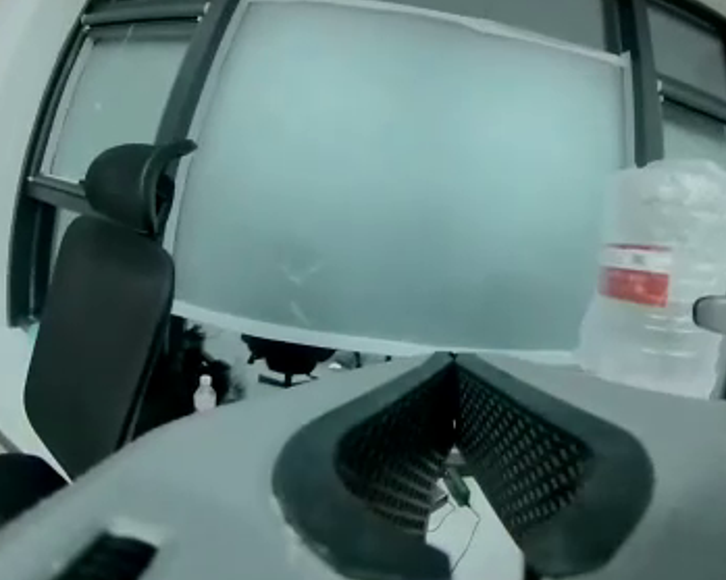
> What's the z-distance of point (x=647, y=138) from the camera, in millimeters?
715 millimeters
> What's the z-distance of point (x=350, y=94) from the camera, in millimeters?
950 millimeters
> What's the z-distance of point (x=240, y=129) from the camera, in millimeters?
1027 millimeters
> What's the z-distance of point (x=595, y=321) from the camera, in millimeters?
499 millimeters
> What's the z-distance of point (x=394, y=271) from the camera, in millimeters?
1015 millimeters
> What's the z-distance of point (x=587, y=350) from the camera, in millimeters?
528 millimeters
